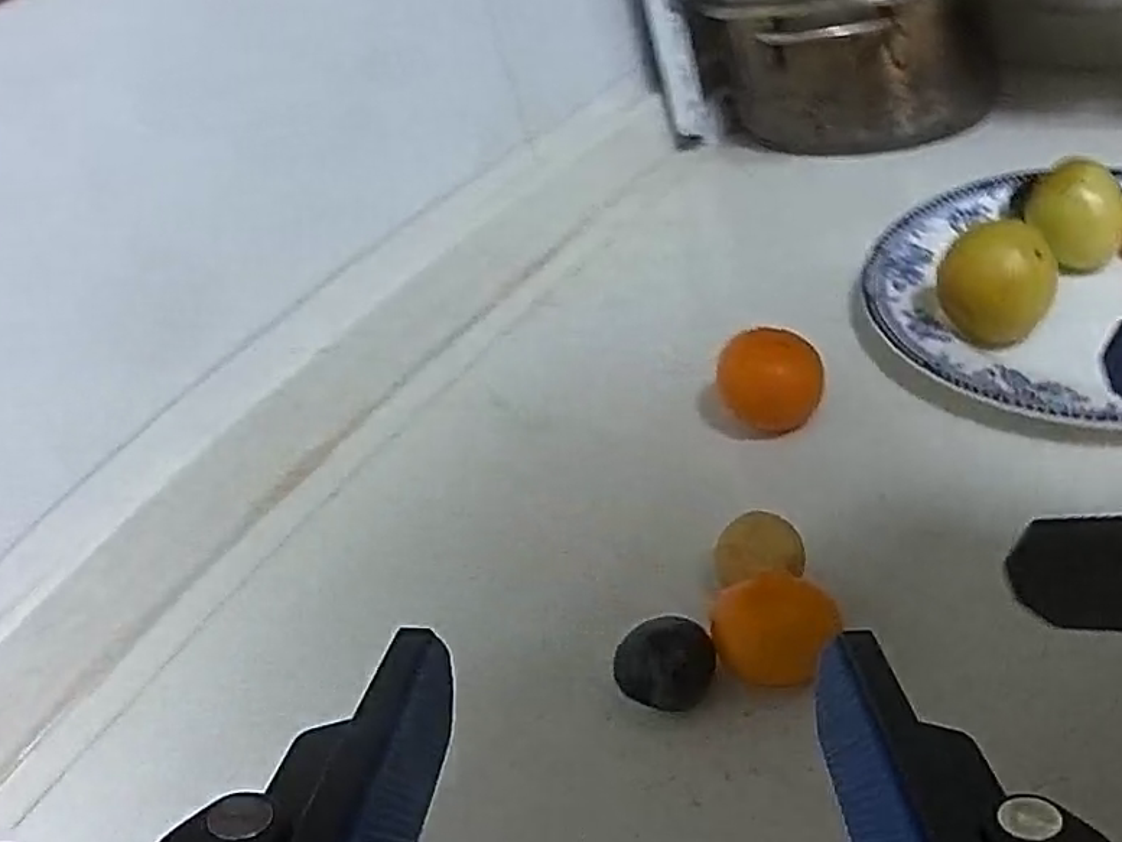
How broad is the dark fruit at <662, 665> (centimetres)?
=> 2.6 centimetres.
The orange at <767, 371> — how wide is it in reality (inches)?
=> 1.5 inches.
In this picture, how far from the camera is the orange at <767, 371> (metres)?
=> 0.309 metres.
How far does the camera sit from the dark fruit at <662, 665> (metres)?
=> 0.227 metres.
